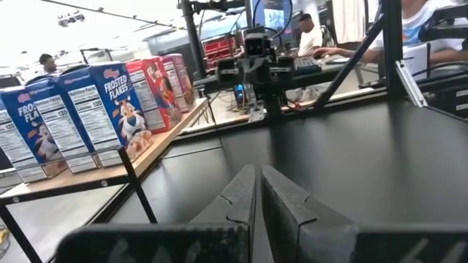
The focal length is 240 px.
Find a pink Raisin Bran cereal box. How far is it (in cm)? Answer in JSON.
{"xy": [172, 61], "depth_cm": 48.0}
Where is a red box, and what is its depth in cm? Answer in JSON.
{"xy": [161, 112], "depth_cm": 38.9}
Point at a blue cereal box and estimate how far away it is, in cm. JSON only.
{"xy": [49, 97], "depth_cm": 27.0}
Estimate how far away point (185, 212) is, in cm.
40.7
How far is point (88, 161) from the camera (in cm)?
30.2
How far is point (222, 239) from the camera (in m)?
0.03
